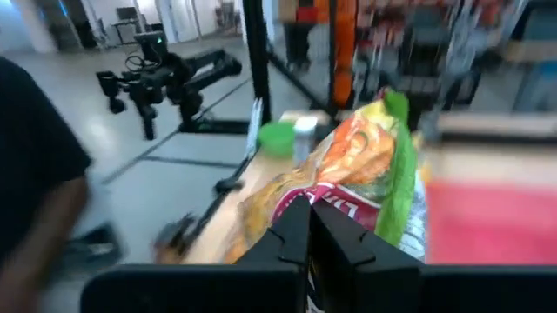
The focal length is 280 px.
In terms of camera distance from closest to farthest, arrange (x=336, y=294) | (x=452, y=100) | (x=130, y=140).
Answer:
(x=336, y=294)
(x=452, y=100)
(x=130, y=140)

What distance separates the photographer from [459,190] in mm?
437

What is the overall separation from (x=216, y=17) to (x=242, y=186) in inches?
202.55

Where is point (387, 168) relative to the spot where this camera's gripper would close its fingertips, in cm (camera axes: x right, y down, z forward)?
(3.3, -1.4, 0.6)

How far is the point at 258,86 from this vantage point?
2.336 ft

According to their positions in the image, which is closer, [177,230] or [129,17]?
[177,230]

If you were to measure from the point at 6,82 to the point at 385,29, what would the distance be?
2.26 metres

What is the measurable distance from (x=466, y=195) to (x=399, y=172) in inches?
16.05

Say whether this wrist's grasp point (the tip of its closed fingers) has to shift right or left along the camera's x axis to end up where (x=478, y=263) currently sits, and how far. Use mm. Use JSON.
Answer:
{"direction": "right", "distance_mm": 263}

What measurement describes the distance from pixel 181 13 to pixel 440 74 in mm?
5417

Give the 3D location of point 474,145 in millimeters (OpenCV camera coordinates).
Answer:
(455, -29, 654)

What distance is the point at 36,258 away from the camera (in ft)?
1.64

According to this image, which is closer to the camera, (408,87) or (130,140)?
(408,87)

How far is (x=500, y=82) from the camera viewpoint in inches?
118.74

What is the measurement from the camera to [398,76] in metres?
0.50

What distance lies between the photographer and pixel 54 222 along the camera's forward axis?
55.1cm

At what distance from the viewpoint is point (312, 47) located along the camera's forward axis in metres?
2.77

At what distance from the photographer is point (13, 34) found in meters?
4.57

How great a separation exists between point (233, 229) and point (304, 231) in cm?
43.1

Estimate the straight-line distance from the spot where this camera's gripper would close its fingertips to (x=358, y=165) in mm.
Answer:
26

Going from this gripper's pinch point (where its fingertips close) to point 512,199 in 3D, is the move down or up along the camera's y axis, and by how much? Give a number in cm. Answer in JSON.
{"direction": "down", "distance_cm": 4.4}

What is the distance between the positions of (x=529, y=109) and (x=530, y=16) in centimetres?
85.8

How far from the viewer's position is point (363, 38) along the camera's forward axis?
7.493ft

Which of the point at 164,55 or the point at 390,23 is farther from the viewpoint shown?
the point at 390,23

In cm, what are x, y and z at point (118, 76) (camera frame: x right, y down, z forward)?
(-39.4, -20.0, 68.5)

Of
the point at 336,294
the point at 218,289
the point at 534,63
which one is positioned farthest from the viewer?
the point at 534,63

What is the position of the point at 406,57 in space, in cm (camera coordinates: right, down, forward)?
(22.5, -17.9, 50.1)
